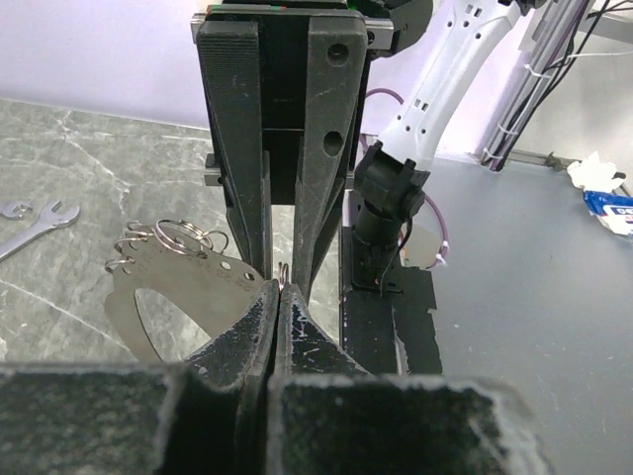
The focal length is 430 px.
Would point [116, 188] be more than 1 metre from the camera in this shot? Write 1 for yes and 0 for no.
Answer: 0
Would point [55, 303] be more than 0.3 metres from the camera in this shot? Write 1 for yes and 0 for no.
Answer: 1
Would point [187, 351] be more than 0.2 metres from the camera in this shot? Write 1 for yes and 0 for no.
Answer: 1
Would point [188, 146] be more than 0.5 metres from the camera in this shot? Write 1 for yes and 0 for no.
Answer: 1
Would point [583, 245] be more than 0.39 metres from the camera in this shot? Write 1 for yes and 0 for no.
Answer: 1
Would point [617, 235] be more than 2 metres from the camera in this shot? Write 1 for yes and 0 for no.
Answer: 0
